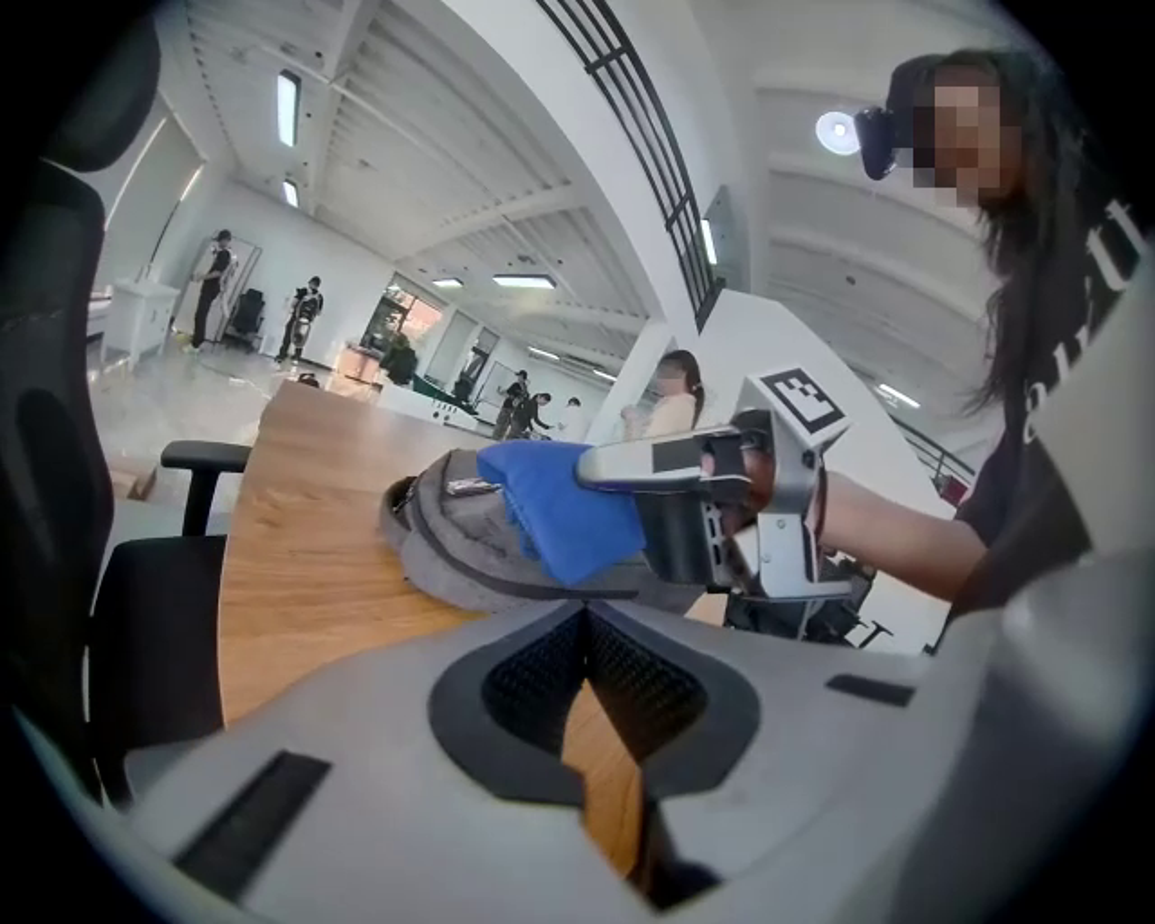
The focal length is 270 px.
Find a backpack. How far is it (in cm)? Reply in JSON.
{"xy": [459, 547], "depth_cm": 22.8}
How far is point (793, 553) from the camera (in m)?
0.131
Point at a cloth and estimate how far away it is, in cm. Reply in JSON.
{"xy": [580, 531], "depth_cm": 16.4}
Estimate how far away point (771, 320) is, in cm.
273.6
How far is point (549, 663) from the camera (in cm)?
7.8
